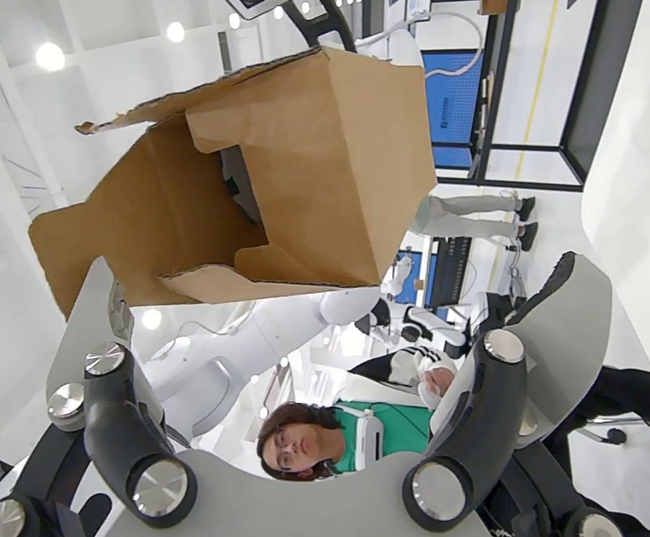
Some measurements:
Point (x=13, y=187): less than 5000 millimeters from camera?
Yes.
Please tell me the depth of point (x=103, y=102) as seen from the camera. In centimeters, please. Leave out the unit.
320.8
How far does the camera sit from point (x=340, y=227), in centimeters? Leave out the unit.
14.9
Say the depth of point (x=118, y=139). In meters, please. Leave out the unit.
3.382
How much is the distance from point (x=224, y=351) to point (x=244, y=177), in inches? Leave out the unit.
16.7
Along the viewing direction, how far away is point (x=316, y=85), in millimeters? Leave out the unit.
123
